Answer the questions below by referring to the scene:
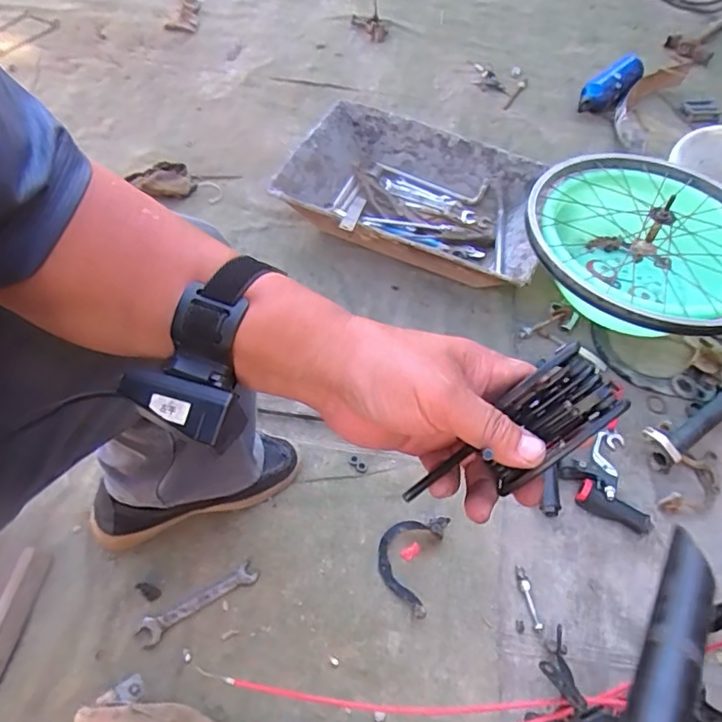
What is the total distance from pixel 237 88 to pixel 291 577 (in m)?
1.115

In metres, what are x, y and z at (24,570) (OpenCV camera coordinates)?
(-0.413, 0.256, 0.716)

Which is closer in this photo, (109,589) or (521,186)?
(109,589)

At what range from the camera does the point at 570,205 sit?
2.968 ft

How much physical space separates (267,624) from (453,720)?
0.804ft

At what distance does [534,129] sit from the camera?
1229 millimetres

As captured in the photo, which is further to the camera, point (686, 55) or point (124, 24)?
point (124, 24)

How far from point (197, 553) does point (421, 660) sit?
314 mm

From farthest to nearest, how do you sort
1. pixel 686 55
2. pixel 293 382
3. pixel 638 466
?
1. pixel 686 55
2. pixel 638 466
3. pixel 293 382

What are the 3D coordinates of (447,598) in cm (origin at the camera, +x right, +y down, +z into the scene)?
(11.3, 30.6, 72.7)

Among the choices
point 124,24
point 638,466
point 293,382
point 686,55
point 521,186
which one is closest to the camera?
point 293,382

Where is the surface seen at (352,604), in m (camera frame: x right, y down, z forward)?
(-0.010, 0.308, 0.719)

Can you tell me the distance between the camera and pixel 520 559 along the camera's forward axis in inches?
29.50

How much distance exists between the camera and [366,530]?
2.513ft

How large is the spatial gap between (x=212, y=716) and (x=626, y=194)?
0.932 metres

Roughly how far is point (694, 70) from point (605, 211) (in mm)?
758

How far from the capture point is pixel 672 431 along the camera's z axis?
32.19 inches

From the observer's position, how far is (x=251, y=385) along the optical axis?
0.332m

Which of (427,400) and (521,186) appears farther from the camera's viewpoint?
(521,186)

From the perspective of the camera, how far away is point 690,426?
819mm

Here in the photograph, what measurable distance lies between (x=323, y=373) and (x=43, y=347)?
20.9cm

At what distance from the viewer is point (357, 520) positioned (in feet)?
2.540

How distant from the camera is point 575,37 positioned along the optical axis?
1411 mm
